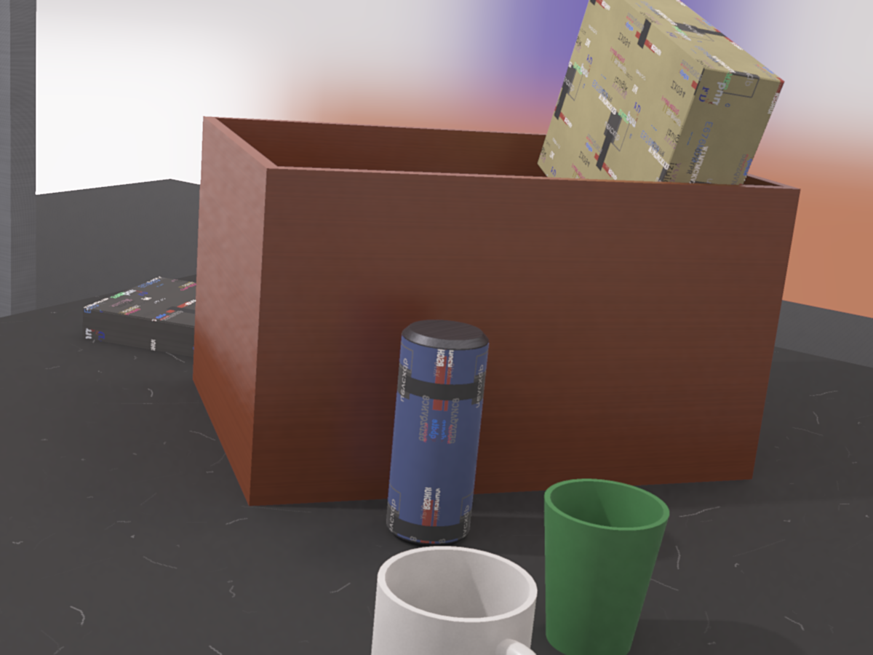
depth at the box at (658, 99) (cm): 85
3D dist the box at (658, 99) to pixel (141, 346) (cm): 52
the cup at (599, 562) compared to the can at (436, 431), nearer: cup
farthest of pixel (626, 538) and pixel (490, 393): pixel (490, 393)
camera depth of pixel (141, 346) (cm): 110
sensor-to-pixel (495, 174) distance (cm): 106
